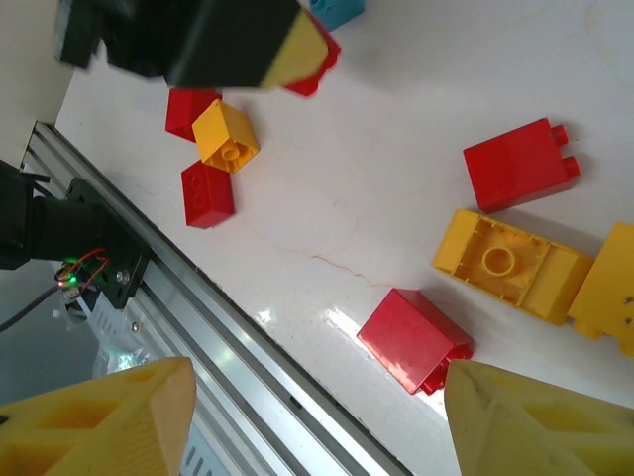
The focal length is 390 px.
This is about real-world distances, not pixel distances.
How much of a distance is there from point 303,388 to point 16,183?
304 millimetres

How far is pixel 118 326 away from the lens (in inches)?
15.06

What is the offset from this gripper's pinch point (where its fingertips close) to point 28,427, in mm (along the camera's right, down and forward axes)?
(-47, -3, -33)

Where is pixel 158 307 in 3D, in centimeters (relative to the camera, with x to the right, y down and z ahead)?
(-14.2, 6.3, 35.2)

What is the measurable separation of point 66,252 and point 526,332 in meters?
0.397

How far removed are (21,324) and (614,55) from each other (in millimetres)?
646

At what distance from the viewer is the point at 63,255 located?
0.379 metres

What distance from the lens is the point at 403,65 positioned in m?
0.235

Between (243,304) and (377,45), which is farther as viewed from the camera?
(243,304)

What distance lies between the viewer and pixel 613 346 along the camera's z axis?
15.9 centimetres

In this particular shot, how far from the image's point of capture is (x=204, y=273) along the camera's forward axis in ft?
1.053

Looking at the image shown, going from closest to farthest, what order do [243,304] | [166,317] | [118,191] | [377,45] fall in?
1. [377,45]
2. [243,304]
3. [166,317]
4. [118,191]

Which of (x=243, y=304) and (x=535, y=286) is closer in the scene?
(x=535, y=286)

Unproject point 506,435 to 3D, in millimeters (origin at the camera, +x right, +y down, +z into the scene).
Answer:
(33, 34, 66)

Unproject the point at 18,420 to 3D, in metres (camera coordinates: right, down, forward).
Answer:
(-0.048, 0.030, 0.063)

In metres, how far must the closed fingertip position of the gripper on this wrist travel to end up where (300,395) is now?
0.167

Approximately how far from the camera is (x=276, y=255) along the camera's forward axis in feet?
0.899

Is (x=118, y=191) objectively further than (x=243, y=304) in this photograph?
Yes

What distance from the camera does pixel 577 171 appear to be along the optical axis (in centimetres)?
16.8

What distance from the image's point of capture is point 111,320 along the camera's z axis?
39.2cm

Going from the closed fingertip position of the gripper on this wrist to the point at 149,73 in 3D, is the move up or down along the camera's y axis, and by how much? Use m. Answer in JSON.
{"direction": "up", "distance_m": 0.095}

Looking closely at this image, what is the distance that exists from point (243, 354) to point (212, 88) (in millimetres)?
194

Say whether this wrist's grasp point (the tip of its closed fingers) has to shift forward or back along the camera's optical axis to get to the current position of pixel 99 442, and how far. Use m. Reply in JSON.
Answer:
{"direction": "back", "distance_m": 0.036}

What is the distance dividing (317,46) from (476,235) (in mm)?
109

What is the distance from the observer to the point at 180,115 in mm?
315

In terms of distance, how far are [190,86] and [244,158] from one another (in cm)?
15.5

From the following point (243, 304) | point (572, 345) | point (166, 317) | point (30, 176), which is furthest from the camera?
point (30, 176)
